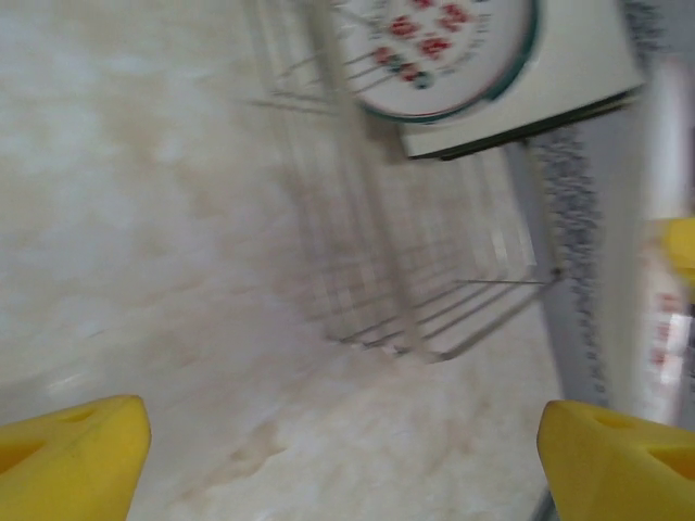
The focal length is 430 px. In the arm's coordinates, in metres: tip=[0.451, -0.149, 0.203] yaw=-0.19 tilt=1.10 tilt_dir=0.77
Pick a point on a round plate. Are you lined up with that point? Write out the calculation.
Round plate: at (426, 59)
Where the gripper would land if lowered vertically: (67, 419)
Gap right in the image: about 0.190 m
Gap up in the image: about 0.303 m
Image right, in the arm's axes = (cos(yaw), sin(yaw)) = (cos(-0.19), sin(-0.19)) = (0.982, -0.189)
Image up, in the arm's axes = (-sin(yaw), cos(yaw)) = (0.189, 0.982)
Move = gap right * image right + gap up * image up = 0.190 * (0.982, -0.189) + 0.303 * (0.189, 0.982) = (0.244, 0.262) m
Target = tip + move = (0.451, -0.149) + (0.244, 0.262) = (0.695, 0.113) m
Distance to move = sqrt(0.244^2 + 0.262^2) = 0.358 m
Lined up (within 0.02 m)? 0.358 >= 0.02, so no
